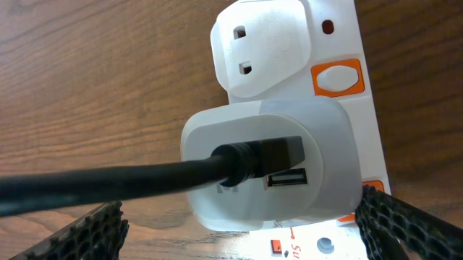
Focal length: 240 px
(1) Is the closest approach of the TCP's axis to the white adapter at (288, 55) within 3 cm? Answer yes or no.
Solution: No
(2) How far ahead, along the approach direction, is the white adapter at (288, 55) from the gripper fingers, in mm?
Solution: Approximately 39 mm
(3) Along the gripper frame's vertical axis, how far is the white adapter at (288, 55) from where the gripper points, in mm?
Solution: Up by 57 mm
